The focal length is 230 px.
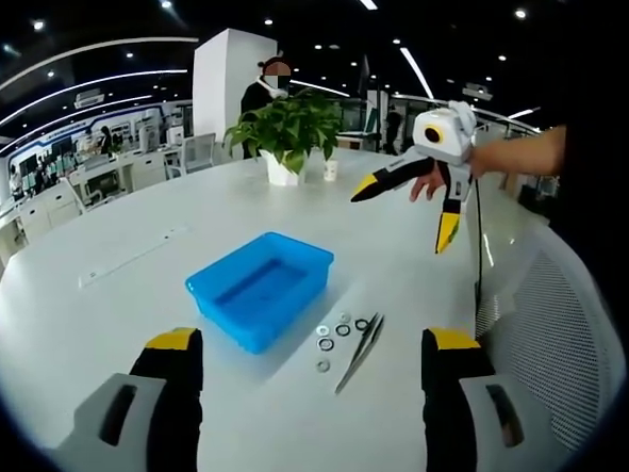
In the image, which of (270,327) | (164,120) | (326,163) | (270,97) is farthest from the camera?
(164,120)

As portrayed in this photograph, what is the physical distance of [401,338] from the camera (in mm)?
240

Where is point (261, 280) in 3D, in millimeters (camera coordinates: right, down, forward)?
(-80, 67, 327)

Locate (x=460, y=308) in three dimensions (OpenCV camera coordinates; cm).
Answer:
(21.8, 10.9, 27.3)

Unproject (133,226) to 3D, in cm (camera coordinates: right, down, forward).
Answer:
(-49.5, -2.3, 47.0)

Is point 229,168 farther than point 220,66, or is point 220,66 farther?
point 220,66

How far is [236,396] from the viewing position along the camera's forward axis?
0.169 m

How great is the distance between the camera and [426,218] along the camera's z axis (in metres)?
0.555

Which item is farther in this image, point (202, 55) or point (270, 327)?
point (202, 55)

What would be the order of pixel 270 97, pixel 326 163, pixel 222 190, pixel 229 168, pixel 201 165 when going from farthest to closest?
pixel 201 165 > pixel 270 97 > pixel 229 168 > pixel 326 163 > pixel 222 190

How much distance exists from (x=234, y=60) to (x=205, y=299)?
3551 millimetres

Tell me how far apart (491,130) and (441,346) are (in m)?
6.322

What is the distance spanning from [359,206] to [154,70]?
552.8 cm

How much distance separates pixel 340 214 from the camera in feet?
1.843

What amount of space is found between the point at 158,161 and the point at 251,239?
2532mm

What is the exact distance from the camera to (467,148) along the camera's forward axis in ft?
0.751

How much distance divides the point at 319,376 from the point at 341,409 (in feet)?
0.144

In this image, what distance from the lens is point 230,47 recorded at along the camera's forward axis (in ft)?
7.307

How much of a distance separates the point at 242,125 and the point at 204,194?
0.877ft

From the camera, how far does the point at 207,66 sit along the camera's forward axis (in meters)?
2.502

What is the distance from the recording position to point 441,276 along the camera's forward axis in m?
0.343

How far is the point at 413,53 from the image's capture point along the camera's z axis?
297.9 centimetres
